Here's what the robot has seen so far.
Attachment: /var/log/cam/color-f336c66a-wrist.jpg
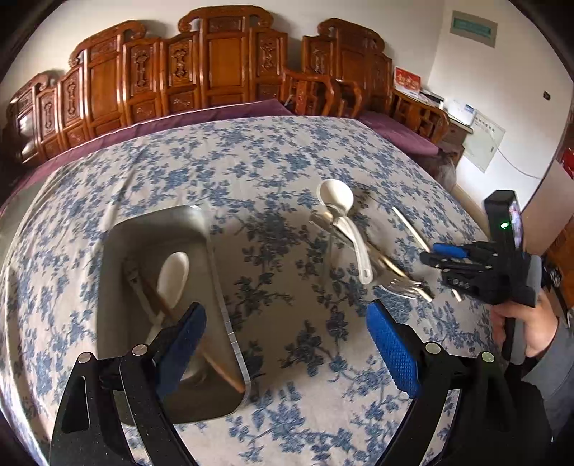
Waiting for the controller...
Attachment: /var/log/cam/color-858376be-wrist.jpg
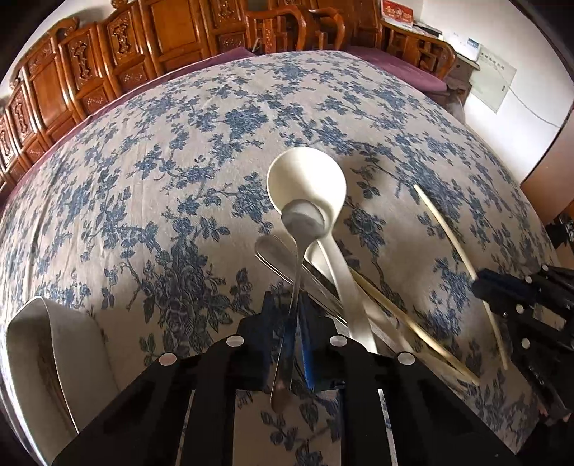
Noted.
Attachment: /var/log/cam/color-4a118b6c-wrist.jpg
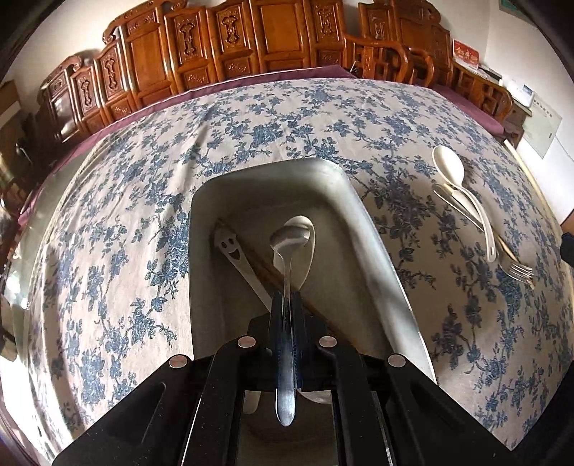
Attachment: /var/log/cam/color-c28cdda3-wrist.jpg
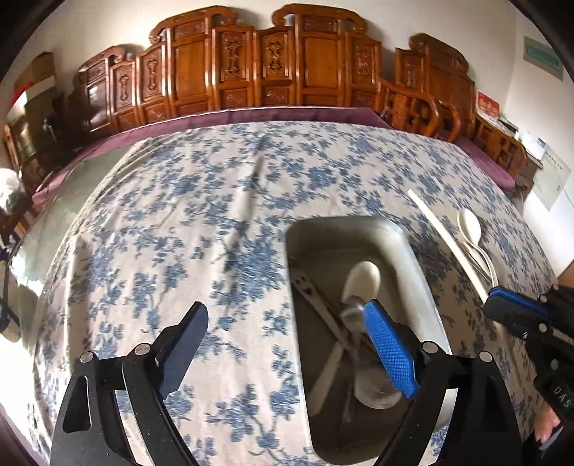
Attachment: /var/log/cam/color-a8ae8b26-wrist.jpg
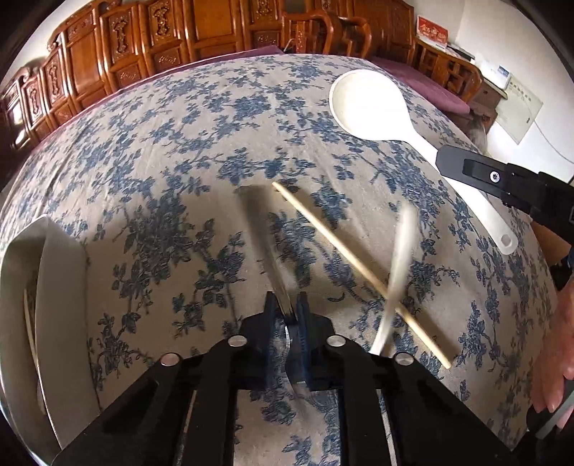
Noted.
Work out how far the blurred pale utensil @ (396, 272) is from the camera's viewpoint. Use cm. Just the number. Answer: 14.2
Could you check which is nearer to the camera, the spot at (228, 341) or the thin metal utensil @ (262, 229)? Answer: spot at (228, 341)
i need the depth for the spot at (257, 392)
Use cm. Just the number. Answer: 10.5
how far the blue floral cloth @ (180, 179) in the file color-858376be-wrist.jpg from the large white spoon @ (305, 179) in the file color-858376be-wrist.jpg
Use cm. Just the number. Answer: 11.4
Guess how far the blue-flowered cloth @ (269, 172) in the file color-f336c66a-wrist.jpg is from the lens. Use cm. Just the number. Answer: 37.7
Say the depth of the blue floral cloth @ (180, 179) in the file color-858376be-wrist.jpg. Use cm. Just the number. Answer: 17.8
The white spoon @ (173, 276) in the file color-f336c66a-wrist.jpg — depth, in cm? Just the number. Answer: 21.0
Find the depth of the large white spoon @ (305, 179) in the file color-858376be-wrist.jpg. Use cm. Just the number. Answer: 15.5
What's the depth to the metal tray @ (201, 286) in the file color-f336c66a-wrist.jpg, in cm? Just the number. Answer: 22.4
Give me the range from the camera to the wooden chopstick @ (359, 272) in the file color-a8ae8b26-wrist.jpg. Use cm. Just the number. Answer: 14.1
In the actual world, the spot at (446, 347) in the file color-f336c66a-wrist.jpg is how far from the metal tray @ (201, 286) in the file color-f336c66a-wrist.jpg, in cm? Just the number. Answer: 30.2
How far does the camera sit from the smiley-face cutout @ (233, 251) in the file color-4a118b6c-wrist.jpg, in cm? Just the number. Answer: 18.3
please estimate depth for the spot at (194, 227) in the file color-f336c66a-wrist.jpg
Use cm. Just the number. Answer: 24.4
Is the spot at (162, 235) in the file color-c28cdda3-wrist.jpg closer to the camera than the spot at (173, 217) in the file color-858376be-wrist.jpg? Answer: No
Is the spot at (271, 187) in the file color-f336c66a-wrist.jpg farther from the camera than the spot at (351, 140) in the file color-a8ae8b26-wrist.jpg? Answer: Yes
